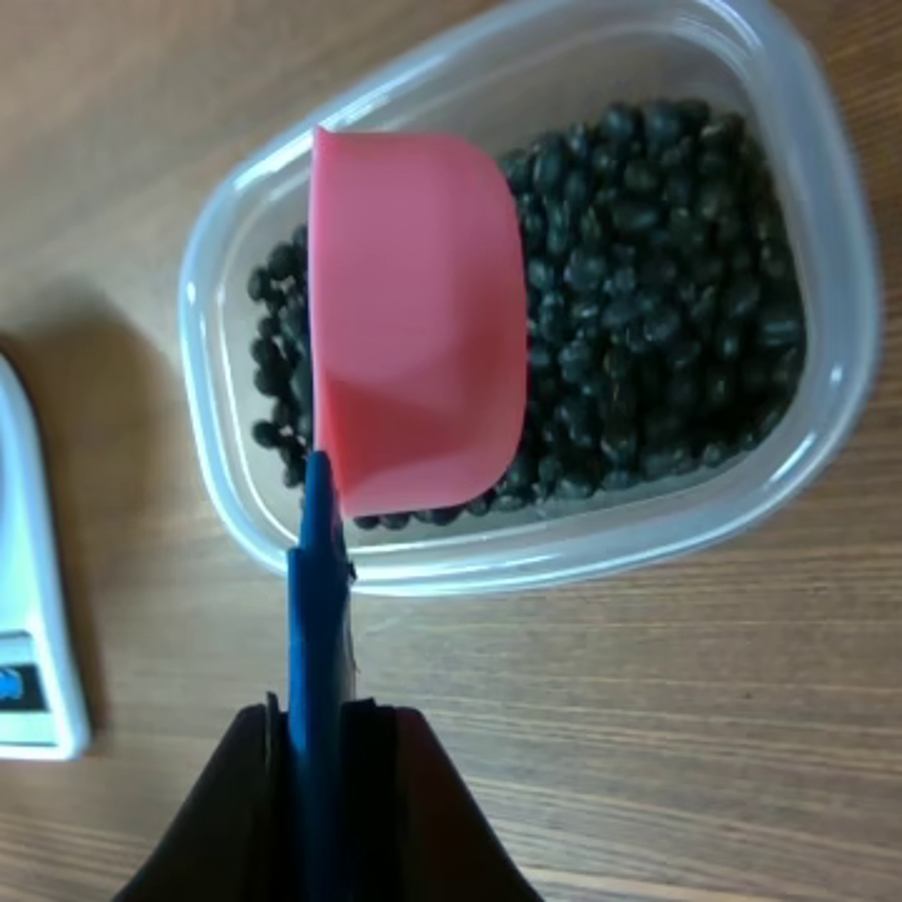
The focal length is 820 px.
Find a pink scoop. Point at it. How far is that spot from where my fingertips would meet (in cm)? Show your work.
Where the fingertips would meet: pixel (335, 748), depth ≈ 9.5 cm
Pink scoop: pixel (414, 254), depth ≈ 12.7 cm
Forward = object depth - fingertip depth = 12.7 - 9.5 = 3.2 cm
Right of the fingertips ≈ 1.2 cm
Down from the fingertips ≈ -6.5 cm
Straight-line distance = sqrt(forward^2 + right^2 + down^2) = sqrt(3.2^2 + 1.2^2 + (-6.5)^2) = 7.3 cm
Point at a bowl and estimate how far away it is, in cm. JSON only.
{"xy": [527, 71], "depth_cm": 17.9}
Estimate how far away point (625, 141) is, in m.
0.191
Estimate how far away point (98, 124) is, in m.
0.364
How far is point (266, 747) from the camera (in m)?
0.080
